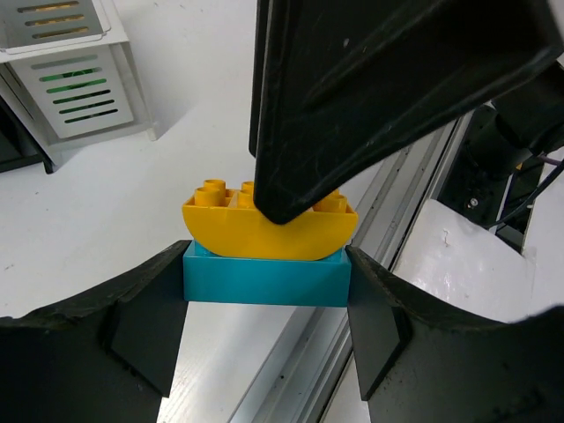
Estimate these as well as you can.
Prompt: Give me the depth of the point at (544, 127). (in centimetres) Answer in JSON.
Response: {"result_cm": 33.2}

Prompt: Report the depth value at the point at (260, 318). (in centimetres) Answer in JSON.
Response: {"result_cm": 32.4}

Prompt: Which is nearer to the camera, would you say: the point at (294, 377) or the point at (422, 364)? Answer in JSON.
Response: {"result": "point at (422, 364)"}

Prompt: Who's farther from the camera here, the point at (515, 132) or the point at (107, 350)? Answer in JSON.
Response: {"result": "point at (515, 132)"}

Prompt: the depth at the point at (233, 338) (centimetres)? Answer in JSON.
Response: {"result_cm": 31.2}

Prompt: How far from the point at (515, 132) is the point at (422, 364) (centimetres)? Answer in JSON.
Response: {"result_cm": 40.0}

Prompt: The point at (544, 127) is how far from the point at (260, 318) (centimetres)? Answer in JSON.
Response: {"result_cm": 33.0}

